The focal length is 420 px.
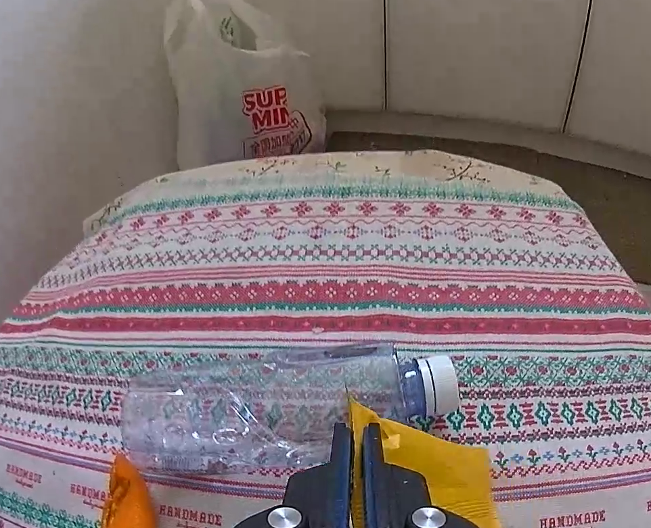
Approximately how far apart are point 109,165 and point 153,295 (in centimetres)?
42.5

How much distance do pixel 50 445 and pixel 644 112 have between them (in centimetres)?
109.8

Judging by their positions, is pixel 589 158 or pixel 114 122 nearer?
pixel 114 122

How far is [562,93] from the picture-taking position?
2.391 feet

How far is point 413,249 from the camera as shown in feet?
1.04

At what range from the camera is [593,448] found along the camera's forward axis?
0.607 feet

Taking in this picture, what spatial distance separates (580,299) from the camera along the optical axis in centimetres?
26.8

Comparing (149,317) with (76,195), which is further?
(76,195)

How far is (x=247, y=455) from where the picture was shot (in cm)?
18.9

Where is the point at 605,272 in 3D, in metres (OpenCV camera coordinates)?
(0.226, -0.002, 0.285)

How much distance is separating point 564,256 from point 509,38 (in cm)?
61.3

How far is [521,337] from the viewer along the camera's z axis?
0.25m

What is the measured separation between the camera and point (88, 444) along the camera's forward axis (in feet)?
0.74

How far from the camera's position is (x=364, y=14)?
72.7cm

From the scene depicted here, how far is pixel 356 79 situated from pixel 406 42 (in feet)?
0.45

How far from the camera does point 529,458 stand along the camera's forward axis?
7.42 inches

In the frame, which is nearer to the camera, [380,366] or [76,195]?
[380,366]

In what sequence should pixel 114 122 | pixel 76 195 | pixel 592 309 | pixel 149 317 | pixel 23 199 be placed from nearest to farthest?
pixel 592 309
pixel 149 317
pixel 23 199
pixel 76 195
pixel 114 122

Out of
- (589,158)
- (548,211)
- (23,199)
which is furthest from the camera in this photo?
(589,158)

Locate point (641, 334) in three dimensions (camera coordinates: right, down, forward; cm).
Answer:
(23.0, 4.2, 23.9)

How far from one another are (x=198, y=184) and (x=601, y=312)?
0.39m

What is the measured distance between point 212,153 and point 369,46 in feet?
1.24

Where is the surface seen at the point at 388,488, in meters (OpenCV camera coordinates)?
(0.014, 0.051, 0.084)
